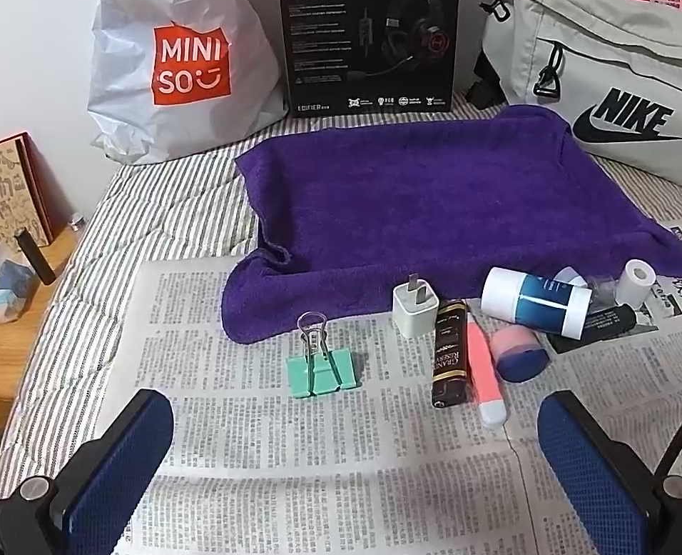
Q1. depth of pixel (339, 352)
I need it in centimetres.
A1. ~28 cm.

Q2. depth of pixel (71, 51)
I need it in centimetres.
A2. ~52 cm.

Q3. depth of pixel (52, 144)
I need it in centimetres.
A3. ~62 cm.

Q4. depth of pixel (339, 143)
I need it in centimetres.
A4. ~44 cm.

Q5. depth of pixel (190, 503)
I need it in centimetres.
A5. ~22 cm.

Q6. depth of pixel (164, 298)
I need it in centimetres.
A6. ~34 cm.

